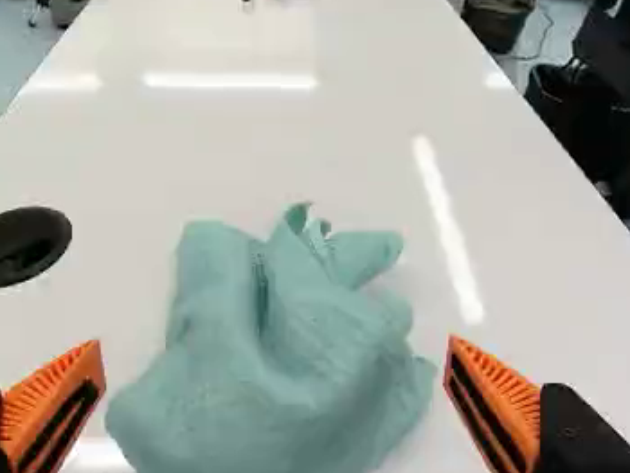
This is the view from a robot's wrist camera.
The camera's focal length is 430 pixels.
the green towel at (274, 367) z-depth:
7.4 inches
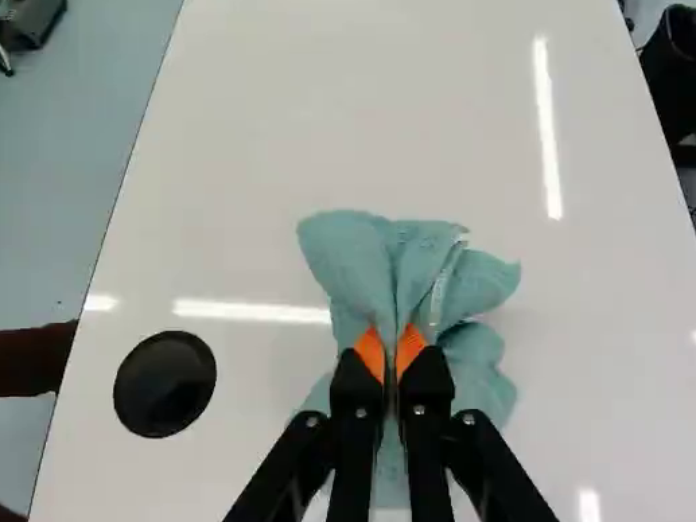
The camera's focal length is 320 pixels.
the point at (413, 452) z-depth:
4.1 inches
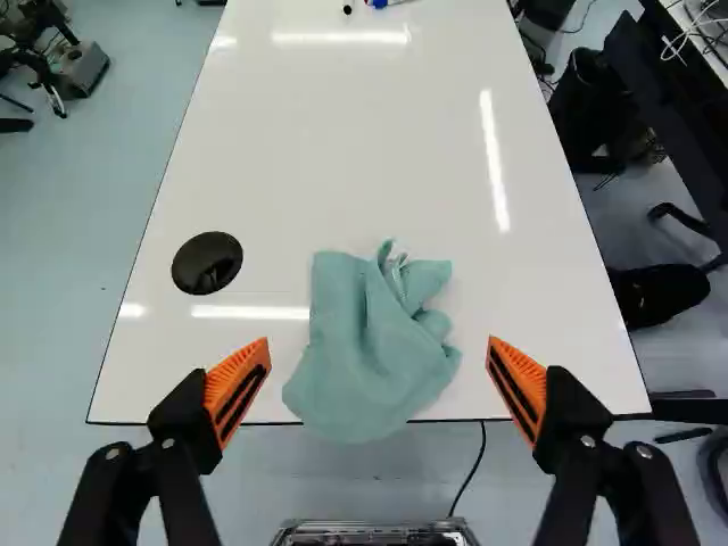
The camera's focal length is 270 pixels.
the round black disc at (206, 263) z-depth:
13.4 inches
